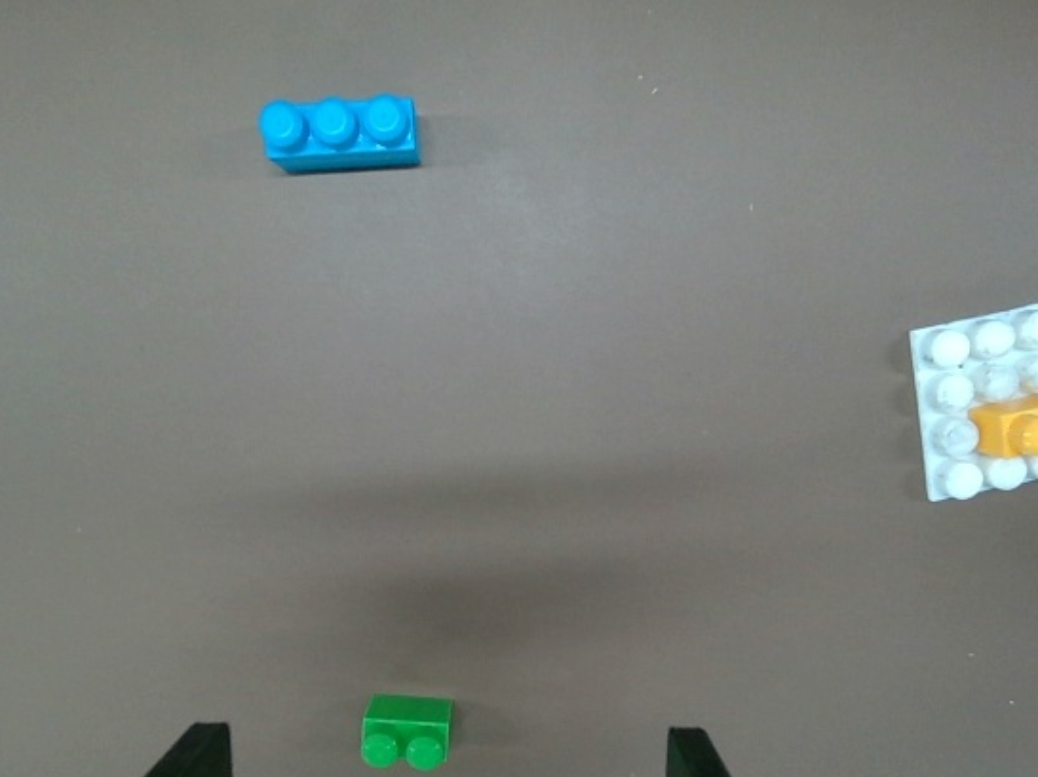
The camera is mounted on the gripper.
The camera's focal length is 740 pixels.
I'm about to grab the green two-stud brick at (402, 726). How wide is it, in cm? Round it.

6 cm

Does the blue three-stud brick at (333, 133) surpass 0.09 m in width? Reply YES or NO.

NO

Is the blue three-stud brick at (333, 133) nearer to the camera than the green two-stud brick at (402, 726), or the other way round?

The blue three-stud brick

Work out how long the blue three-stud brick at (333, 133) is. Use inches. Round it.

4 in

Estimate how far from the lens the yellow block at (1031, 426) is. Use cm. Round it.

48 cm

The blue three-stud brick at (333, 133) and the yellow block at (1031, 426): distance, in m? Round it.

0.49 m

